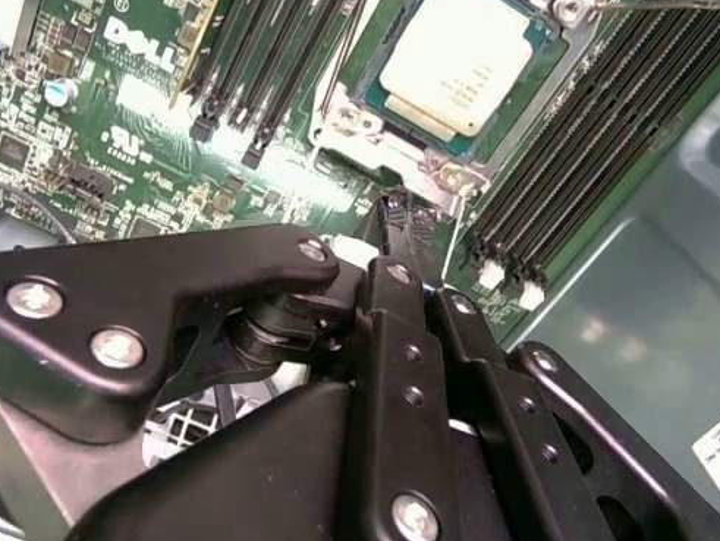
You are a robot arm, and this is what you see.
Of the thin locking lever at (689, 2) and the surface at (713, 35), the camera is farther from the surface at (713, 35).
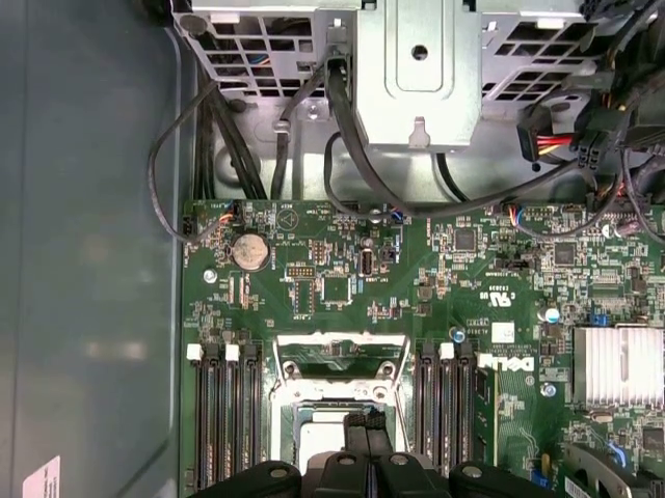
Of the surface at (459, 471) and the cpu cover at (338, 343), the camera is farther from the cpu cover at (338, 343).
